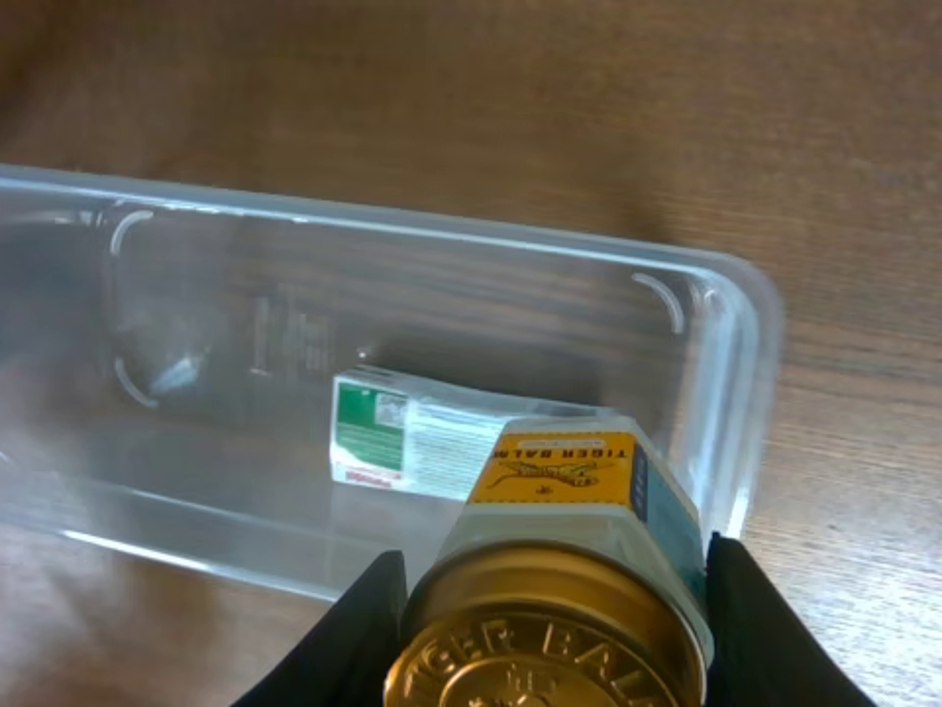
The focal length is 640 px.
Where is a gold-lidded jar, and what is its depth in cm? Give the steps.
Pixel: (540, 629)
Opposite edges: (403, 623), (687, 623)
Span in pixels = 687 - 403 = 284 px
True span: about 3.3 cm
Depth = focal length * true span / span in pixels = 640 * 3.3 / 284 = 7.4 cm
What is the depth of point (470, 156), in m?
0.280
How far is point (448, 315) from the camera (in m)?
0.295
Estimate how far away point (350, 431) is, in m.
0.281
